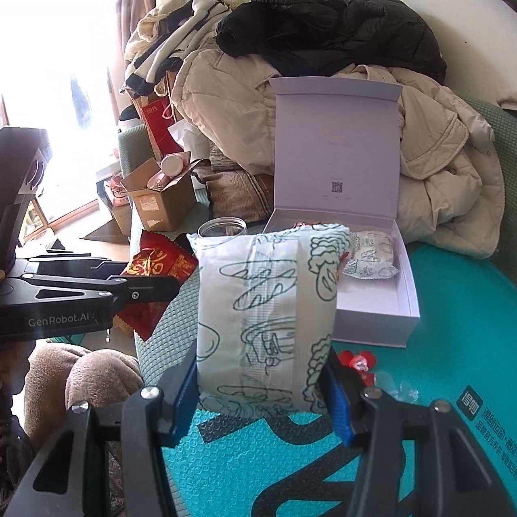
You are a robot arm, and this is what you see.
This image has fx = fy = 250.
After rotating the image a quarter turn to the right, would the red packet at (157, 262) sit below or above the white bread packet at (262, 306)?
above

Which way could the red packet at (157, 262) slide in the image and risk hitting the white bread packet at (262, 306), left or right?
right

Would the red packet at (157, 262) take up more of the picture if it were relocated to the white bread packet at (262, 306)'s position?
yes

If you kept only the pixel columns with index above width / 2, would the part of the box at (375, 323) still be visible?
yes

